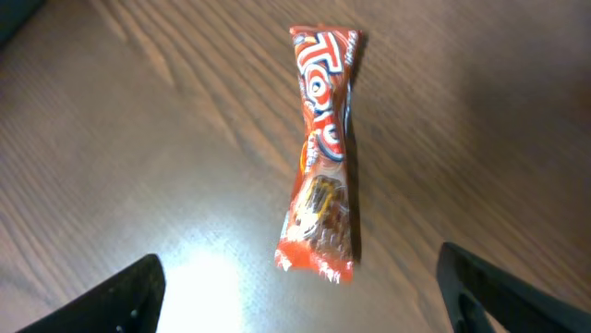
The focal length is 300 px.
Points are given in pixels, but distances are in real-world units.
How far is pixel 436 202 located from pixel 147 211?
216 millimetres

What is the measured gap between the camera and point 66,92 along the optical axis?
25.3cm

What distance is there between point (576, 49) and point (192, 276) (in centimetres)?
32.5

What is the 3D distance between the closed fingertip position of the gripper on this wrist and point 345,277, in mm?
118

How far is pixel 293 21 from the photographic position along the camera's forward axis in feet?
0.79

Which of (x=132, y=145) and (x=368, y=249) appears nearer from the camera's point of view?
(x=368, y=249)

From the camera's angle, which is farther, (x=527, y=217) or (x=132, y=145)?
(x=132, y=145)

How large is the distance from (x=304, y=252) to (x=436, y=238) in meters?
0.09

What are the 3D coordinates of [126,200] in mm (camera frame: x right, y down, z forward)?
(-132, 28, 235)

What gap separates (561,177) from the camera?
0.20 metres

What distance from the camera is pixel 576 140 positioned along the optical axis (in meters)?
0.21

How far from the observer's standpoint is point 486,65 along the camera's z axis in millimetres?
220

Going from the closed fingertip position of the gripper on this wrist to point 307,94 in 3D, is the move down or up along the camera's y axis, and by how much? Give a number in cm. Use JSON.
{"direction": "up", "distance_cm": 8.2}

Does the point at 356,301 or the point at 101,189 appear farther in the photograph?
the point at 101,189

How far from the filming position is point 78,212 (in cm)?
23.8

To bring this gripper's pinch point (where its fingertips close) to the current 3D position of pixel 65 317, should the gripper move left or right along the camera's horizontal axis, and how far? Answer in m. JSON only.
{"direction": "left", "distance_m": 0.046}

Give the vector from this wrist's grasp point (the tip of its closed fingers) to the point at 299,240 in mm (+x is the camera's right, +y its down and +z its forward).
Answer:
(5, 15, 103)

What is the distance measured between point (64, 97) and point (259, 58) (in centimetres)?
17.1

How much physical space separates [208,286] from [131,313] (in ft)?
0.50

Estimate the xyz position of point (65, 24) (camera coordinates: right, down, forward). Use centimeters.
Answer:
(-20.1, -12.4, 26.2)

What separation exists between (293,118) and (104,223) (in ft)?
0.56

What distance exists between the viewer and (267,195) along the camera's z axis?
8.83 inches

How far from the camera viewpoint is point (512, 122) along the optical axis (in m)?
0.21

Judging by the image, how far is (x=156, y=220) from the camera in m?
0.23

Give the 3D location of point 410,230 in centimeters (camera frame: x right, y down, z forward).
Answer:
(8.3, 4.6, 21.1)
